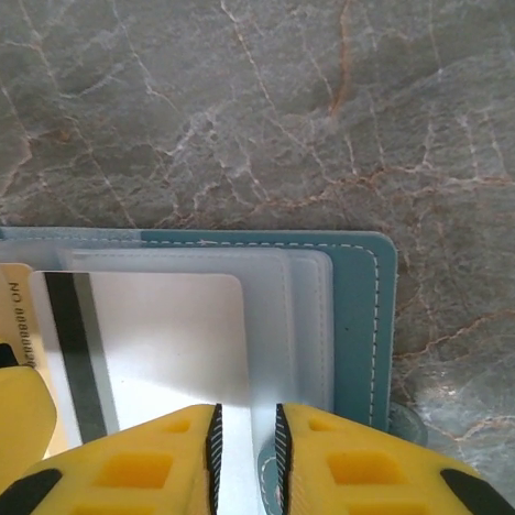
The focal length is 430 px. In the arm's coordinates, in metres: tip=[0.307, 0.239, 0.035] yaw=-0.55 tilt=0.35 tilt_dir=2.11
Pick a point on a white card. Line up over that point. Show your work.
White card: at (166, 329)
Where the gripper would land: (262, 395)
Offset right in the picture ≈ -0.023 m
Offset up in the picture ≈ 0.015 m
Picture right, in the arm's axes = (cos(yaw), sin(yaw)) = (cos(-0.55), sin(-0.55)) = (0.853, -0.523)
Picture up, in the arm's axes = (-sin(yaw), cos(yaw)) = (0.523, 0.853)
Move = offset right × picture right + offset up × picture up = -0.023 × (0.853, -0.523) + 0.015 × (0.523, 0.853) = (-0.012, 0.025) m
New position = tip + move = (0.307, 0.239) + (-0.012, 0.025) = (0.295, 0.264) m
Length of the move = √((-0.012)² + 0.025²) = 0.028 m
Lined up before the move (within 0.02 m)? 0.028 ≥ 0.02, so no
